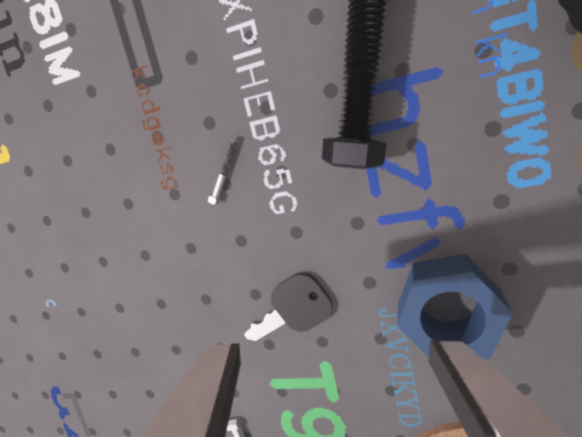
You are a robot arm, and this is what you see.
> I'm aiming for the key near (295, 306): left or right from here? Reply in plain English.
Left, that's it.
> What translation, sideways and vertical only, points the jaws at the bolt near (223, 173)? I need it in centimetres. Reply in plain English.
It needs 4.0 centimetres left and 4.3 centimetres up.
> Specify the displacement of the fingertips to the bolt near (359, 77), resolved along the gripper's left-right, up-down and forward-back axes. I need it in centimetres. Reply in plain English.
The fingertips need to go 0.9 centimetres right, 7.7 centimetres up and 3.2 centimetres forward.
